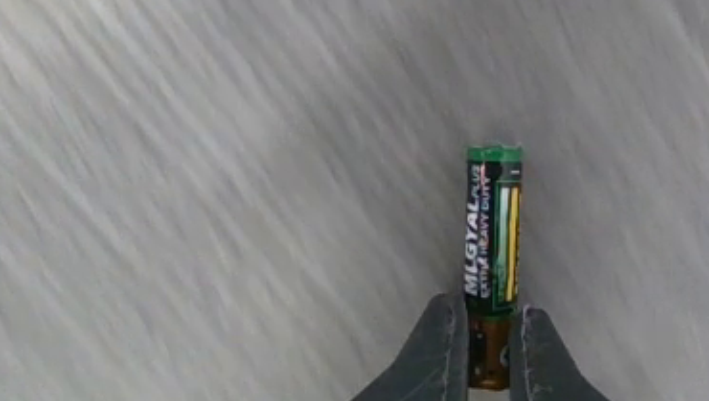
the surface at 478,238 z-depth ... 0.140 meters
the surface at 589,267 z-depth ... 0.147 meters
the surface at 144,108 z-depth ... 0.151 meters
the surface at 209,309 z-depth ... 0.156 meters
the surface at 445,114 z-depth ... 0.146 meters
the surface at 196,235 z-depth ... 0.154 meters
